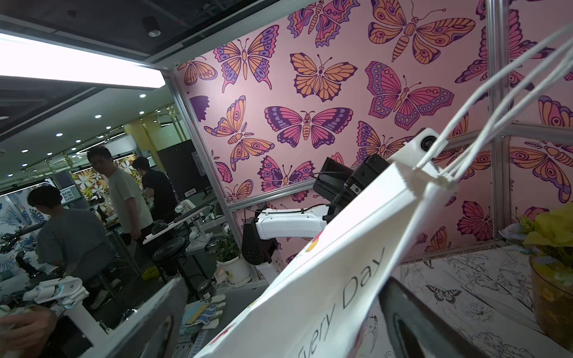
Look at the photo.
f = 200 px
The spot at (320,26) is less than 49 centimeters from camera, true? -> no
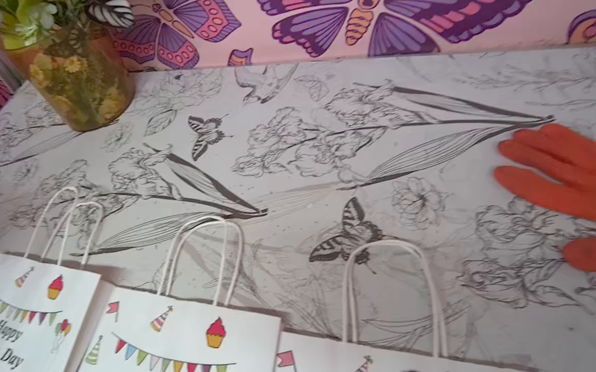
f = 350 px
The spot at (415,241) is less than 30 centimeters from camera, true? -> no
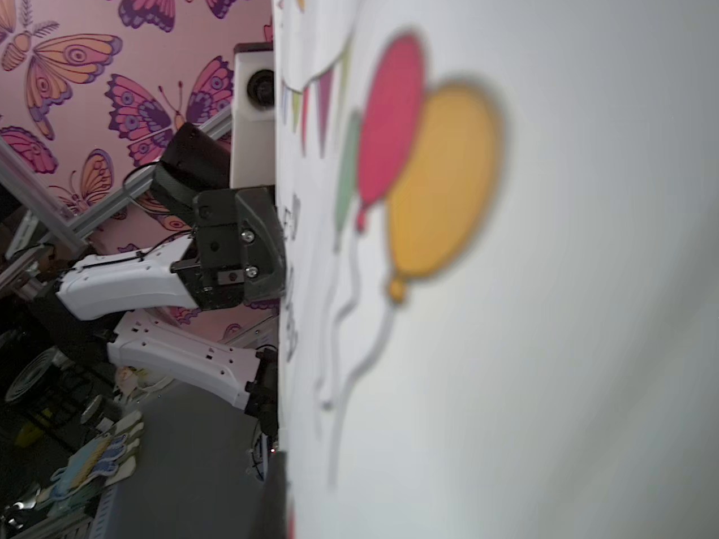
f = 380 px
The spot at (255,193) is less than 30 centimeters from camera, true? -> yes
